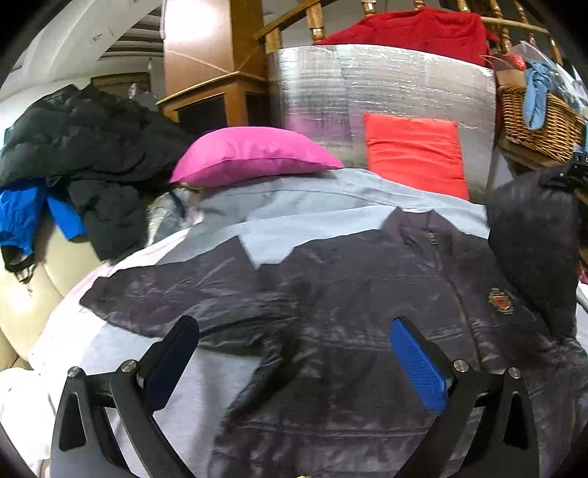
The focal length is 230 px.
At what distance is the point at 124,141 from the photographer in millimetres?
390

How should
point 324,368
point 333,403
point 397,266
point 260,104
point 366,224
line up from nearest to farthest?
point 333,403, point 324,368, point 397,266, point 366,224, point 260,104

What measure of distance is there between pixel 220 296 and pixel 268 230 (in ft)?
0.81

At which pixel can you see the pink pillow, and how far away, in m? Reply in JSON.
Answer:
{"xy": [250, 154], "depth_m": 0.466}

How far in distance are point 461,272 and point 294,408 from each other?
30.1 centimetres

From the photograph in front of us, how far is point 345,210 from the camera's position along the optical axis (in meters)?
0.50

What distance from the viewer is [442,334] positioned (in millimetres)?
203

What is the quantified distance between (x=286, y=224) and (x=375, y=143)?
0.55m

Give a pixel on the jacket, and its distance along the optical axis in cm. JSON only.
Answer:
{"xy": [367, 313], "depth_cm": 24.9}

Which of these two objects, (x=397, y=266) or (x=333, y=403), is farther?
(x=397, y=266)

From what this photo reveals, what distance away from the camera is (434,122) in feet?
2.18

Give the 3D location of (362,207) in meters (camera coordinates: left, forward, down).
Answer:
(-0.161, 0.505, -0.107)

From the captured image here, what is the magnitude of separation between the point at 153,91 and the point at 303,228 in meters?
5.27

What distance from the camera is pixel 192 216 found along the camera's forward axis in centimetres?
57.9

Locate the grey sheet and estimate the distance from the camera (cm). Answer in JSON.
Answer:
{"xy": [294, 198], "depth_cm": 53.4}

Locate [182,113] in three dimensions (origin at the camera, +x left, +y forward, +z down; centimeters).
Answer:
(48.4, 76.6, -61.2)

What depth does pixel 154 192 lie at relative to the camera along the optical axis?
1.722 ft

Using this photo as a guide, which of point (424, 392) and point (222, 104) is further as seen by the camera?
point (222, 104)

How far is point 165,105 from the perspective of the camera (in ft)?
2.44

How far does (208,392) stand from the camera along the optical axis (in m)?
0.19
